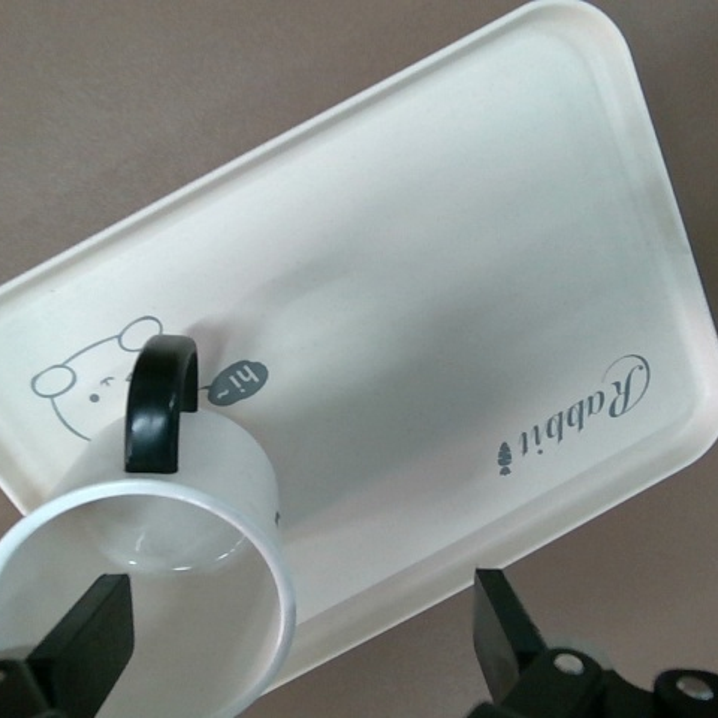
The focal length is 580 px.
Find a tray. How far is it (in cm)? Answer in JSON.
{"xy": [436, 292], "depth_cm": 25.1}
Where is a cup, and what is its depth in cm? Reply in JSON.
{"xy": [193, 531], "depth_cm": 26.3}
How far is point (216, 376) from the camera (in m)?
0.247
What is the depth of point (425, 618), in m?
0.294
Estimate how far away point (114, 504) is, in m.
0.252
